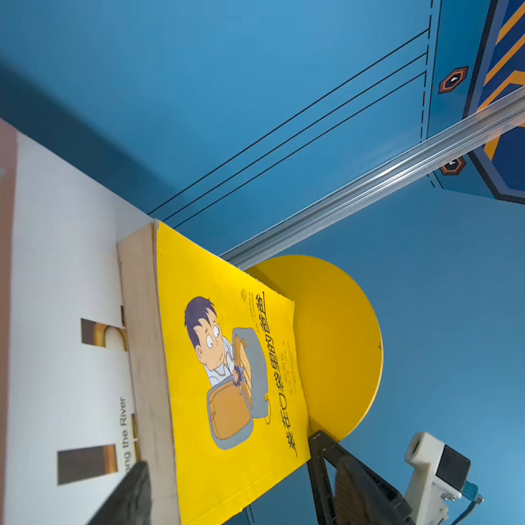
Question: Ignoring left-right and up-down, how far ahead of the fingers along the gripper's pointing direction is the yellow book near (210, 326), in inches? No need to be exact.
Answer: 4 in.

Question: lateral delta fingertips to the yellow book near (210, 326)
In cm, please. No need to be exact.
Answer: 2 cm to the left.

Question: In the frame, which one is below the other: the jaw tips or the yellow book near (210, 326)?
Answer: The jaw tips.

